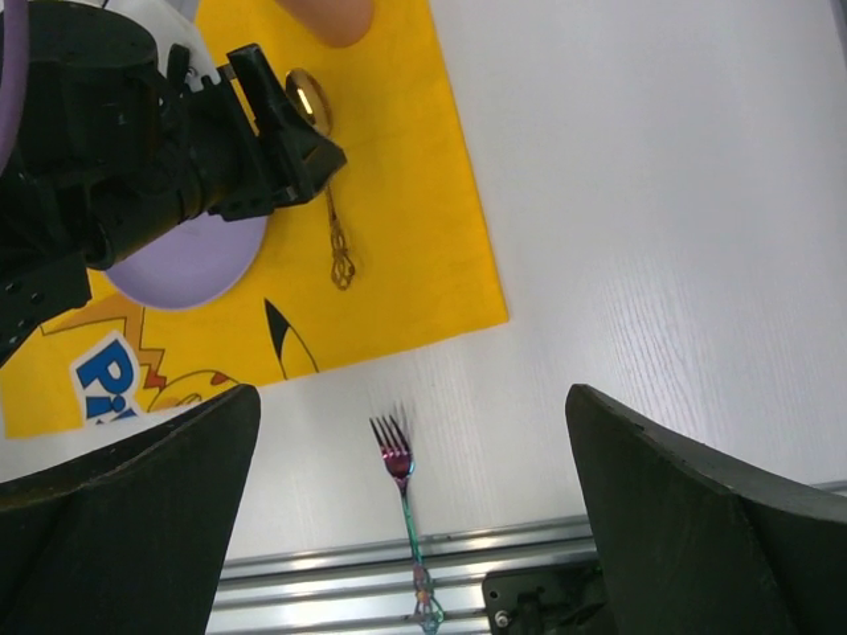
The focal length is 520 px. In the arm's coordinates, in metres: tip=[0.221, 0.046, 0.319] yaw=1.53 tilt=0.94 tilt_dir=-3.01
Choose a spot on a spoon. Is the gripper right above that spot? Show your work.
Spoon: pixel (305, 91)
Going straight down, the gripper lands at: (495, 361)
Error right in the picture ~ -0.162 m
Error up in the picture ~ 0.234 m
Picture right, in the arm's axes = (cos(yaw), sin(yaw)) = (cos(1.53), sin(1.53)) = (0.041, 0.999)
Picture up, in the arm's axes = (-sin(yaw), cos(yaw)) = (-0.999, 0.041)
Move = error right * picture right + error up * picture up = -0.162 * (0.041, 0.999) + 0.234 * (-0.999, 0.041) = (-0.240, -0.152) m
New position = tip + move = (0.221, 0.046) + (-0.240, -0.152) = (-0.019, -0.106) m
Distance to move = sqrt((-0.240)**2 + (-0.152)**2) = 0.284 m
Lined up (within 0.02 m)? 0.284 >= 0.02, so no
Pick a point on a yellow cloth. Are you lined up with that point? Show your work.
Yellow cloth: pixel (425, 287)
Going straight down, the gripper lands at: (495, 361)
Error right in the picture ~ -0.062 m
Error up in the picture ~ 0.065 m
Picture right, in the arm's axes = (cos(yaw), sin(yaw)) = (cos(1.53), sin(1.53)) = (0.041, 0.999)
Picture up, in the arm's axes = (-sin(yaw), cos(yaw)) = (-0.999, 0.041)
Move = error right * picture right + error up * picture up = -0.062 * (0.041, 0.999) + 0.065 * (-0.999, 0.041) = (-0.067, -0.059) m
New position = tip + move = (0.221, 0.046) + (-0.067, -0.059) = (0.154, -0.013) m
Distance to move = sqrt((-0.067)**2 + (-0.059)**2) = 0.089 m
Lined up (within 0.02 m)? 0.089 >= 0.02, so no
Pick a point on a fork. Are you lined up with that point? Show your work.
Fork: pixel (399, 459)
Going straight down, the gripper lands at: (495, 361)
Error right in the picture ~ -0.086 m
Error up in the picture ~ -0.090 m
Picture right, in the arm's axes = (cos(yaw), sin(yaw)) = (cos(1.53), sin(1.53)) = (0.041, 0.999)
Picture up, in the arm's axes = (-sin(yaw), cos(yaw)) = (-0.999, 0.041)
Move = error right * picture right + error up * picture up = -0.086 * (0.041, 0.999) + (-0.090) * (-0.999, 0.041) = (0.086, -0.090) m
New position = tip + move = (0.221, 0.046) + (0.086, -0.090) = (0.307, -0.044) m
Distance to move = sqrt(0.086**2 + (-0.090)**2) = 0.124 m
Lined up (within 0.02 m)? 0.124 >= 0.02, so no
